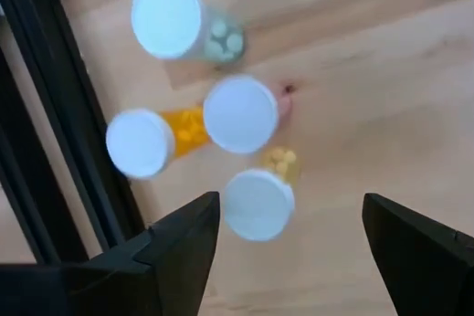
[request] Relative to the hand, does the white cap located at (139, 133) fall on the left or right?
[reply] left
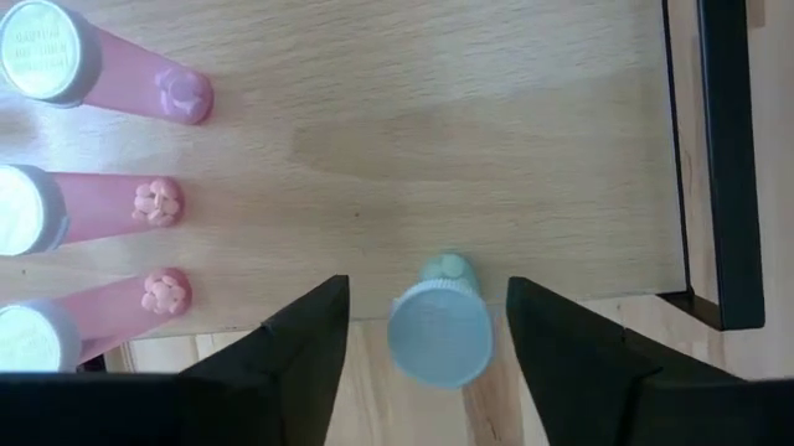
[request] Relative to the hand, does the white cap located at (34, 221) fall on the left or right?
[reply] left
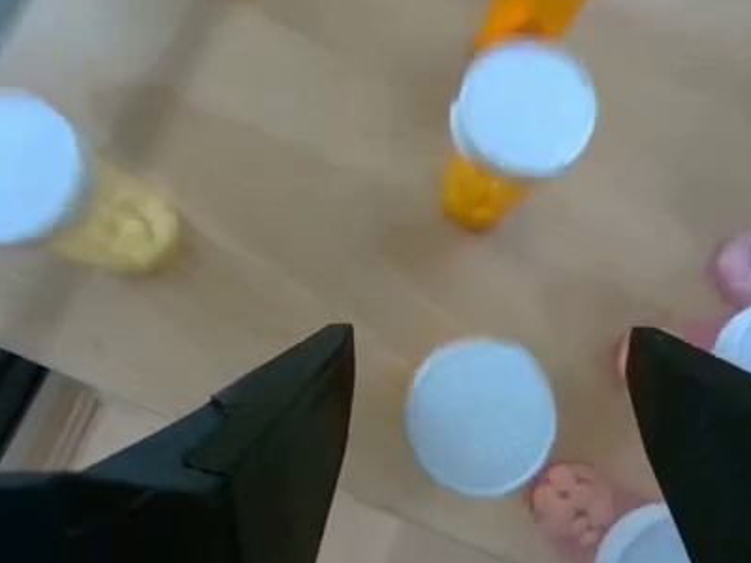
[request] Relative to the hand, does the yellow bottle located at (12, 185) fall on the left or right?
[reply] left
